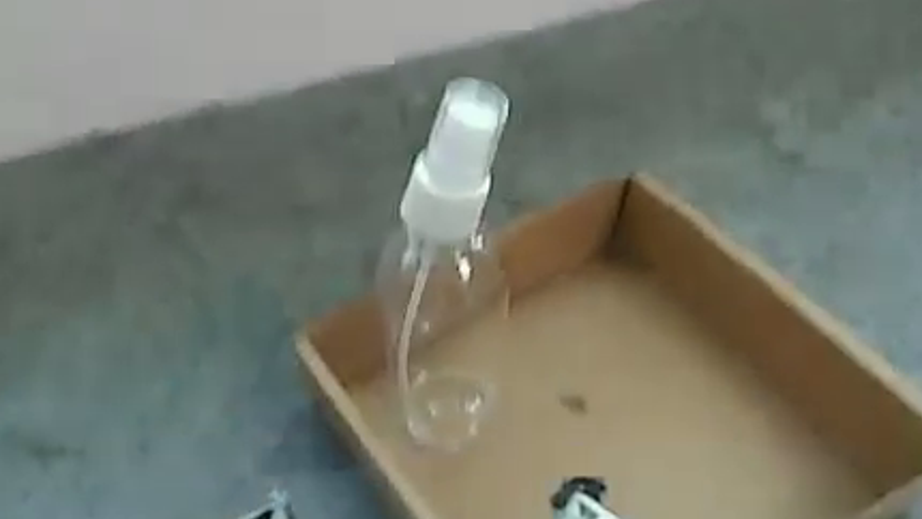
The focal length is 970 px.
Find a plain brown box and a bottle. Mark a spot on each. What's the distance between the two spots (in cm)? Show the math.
Plain brown box: pixel (672, 372), depth ≈ 36.4 cm
Bottle: pixel (442, 286), depth ≈ 29.8 cm
Offset across the image ≈ 9.8 cm
Depth offset = 36.4 - 29.8 = 6.6 cm
Distance = √(offset across the image² + depth offset²) = √(9.8² + 6.6²) = 11.8 cm
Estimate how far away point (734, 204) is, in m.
0.41
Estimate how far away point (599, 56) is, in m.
0.48
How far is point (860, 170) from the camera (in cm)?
41.5
